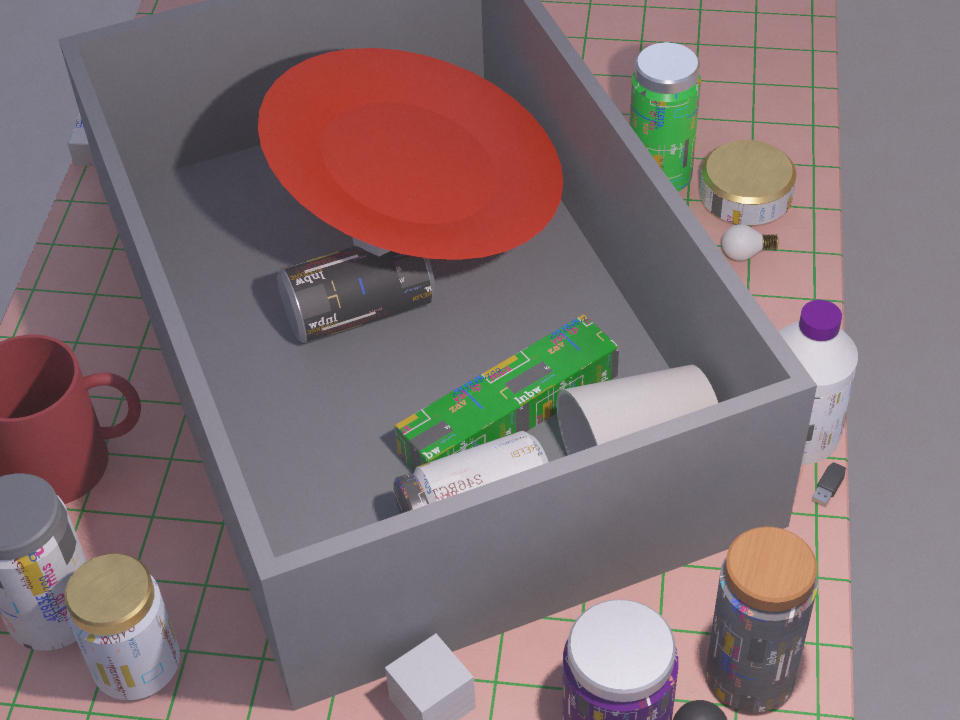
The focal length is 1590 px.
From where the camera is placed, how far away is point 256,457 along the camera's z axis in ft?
4.19

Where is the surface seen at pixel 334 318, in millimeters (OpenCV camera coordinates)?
(-121, -35, 1320)

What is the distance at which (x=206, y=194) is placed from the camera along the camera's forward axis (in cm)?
148.0

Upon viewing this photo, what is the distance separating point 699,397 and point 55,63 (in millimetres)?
2074

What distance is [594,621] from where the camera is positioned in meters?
1.06

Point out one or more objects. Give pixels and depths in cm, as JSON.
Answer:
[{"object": "can", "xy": [352, 290], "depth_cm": 131.7}, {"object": "jar", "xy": [122, 626], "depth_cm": 106.8}]

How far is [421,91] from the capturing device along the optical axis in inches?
55.25

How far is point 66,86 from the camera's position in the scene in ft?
9.53

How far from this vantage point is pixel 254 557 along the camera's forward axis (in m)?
1.01

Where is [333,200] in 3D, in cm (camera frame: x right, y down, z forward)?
(-11.8, -12.8, 127.5)

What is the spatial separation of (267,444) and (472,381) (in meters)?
0.17

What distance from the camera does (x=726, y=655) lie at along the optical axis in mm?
1074

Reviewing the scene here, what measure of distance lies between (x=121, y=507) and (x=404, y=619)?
0.28 metres

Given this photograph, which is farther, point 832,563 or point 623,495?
point 832,563

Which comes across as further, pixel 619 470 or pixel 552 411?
pixel 552 411

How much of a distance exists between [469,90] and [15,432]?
50.4 centimetres

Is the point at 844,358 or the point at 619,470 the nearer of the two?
the point at 619,470

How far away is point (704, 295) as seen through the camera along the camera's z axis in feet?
3.94
